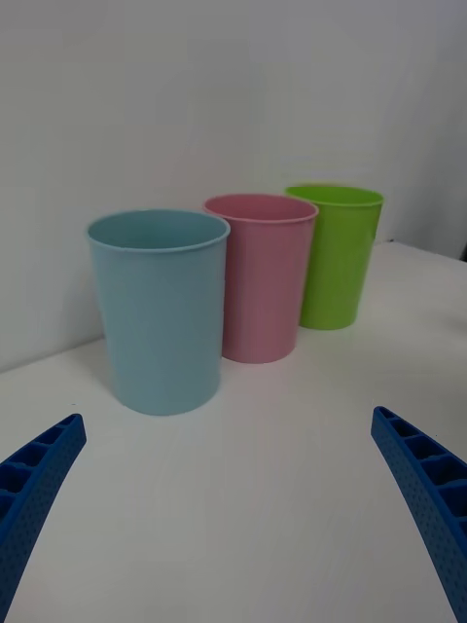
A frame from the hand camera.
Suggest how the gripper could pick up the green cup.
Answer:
Pinch its rim, one finger inside.
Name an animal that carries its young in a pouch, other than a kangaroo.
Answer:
A wombat.
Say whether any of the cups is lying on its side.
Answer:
No, all of the cups are standing upright.
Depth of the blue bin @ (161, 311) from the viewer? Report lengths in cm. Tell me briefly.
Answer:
In this image, the depth of the blue bin @ (161, 311) is roughly 40.8cm.
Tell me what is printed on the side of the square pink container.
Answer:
It's round, and its side is plain.
